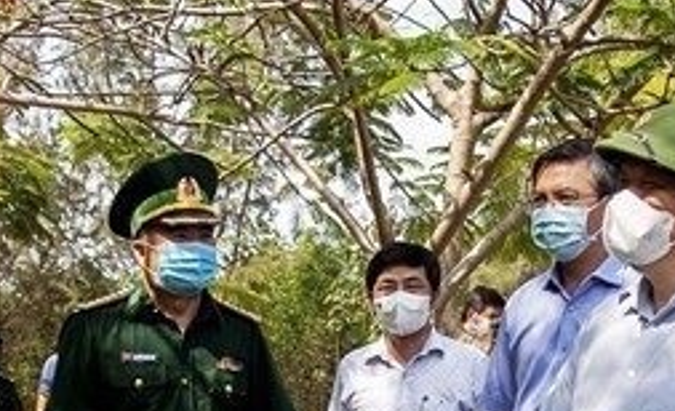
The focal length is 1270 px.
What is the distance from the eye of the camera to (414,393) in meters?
4.13

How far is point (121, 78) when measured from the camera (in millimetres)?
6966

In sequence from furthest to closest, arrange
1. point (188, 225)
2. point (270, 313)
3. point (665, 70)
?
point (270, 313), point (665, 70), point (188, 225)

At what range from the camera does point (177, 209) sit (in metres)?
3.46

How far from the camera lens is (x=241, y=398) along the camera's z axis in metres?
3.50

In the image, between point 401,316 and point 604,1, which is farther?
point 604,1

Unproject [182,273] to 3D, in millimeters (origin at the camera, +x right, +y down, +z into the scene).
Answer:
(-416, 183, 3408)

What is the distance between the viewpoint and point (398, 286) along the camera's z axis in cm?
421

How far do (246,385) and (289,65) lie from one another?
3281mm

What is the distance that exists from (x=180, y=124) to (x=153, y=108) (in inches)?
46.3

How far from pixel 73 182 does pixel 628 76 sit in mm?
14947

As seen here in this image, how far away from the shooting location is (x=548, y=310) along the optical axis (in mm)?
3497

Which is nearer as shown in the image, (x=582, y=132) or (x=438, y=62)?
(x=438, y=62)

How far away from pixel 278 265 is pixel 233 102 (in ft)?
67.5

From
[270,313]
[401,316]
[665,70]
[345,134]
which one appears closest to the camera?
[401,316]

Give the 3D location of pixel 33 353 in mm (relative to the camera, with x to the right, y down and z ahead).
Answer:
(-6068, 2948, 25092)

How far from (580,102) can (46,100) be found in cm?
263

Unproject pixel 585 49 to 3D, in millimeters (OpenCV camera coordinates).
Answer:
(1113, -696, 5826)

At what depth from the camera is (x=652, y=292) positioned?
8.62 feet

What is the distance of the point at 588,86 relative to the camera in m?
6.67

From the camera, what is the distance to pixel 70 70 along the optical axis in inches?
281

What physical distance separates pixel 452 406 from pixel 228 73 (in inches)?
132

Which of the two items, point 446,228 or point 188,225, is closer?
point 188,225
